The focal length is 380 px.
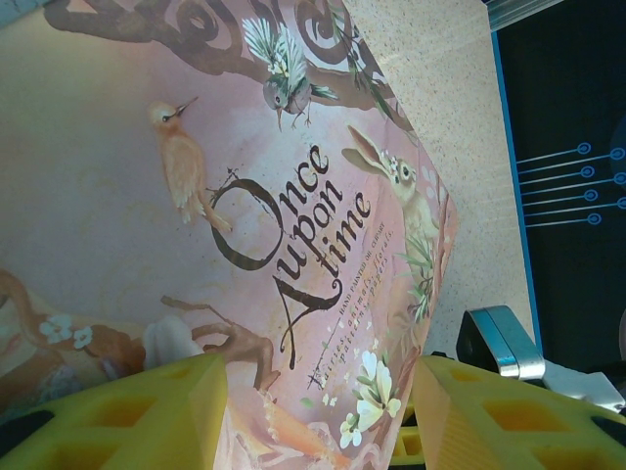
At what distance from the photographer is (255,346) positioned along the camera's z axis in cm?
11.3

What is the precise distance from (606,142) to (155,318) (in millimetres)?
694

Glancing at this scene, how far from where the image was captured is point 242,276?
4.43 inches

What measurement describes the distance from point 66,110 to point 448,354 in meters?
0.382

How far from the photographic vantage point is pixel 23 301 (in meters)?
0.074

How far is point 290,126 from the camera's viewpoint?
0.132 meters

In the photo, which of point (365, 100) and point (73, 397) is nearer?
point (73, 397)

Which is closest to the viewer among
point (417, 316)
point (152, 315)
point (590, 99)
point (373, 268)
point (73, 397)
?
point (73, 397)

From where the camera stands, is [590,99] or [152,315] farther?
[590,99]

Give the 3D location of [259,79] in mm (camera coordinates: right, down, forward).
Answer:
(-17, -51, 124)

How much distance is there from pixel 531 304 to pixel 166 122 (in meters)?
0.685

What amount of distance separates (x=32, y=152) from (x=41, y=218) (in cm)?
1.4

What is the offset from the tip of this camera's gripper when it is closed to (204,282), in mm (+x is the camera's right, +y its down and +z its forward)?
(-31, -21, 11)

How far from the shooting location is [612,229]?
570 mm

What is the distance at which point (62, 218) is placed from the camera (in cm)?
8.1

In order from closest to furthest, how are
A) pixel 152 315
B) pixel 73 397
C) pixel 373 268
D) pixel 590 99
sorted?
pixel 73 397
pixel 152 315
pixel 373 268
pixel 590 99

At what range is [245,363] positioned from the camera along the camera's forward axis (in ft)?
0.361

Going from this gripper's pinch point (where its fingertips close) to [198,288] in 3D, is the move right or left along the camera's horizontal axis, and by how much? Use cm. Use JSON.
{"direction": "left", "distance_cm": 3.2}

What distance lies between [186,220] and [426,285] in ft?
0.427

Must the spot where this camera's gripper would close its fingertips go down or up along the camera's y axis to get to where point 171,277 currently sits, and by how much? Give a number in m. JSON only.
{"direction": "up", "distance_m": 0.023}

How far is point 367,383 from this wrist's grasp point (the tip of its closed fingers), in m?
0.064

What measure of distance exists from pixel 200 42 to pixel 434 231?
0.142 meters

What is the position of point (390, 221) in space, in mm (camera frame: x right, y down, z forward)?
(35, -6, 171)

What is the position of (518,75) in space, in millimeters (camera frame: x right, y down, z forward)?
(350, -269, 640)

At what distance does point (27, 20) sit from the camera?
0.082 meters

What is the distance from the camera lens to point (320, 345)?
0.132 m

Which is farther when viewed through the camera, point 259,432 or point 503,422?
point 259,432
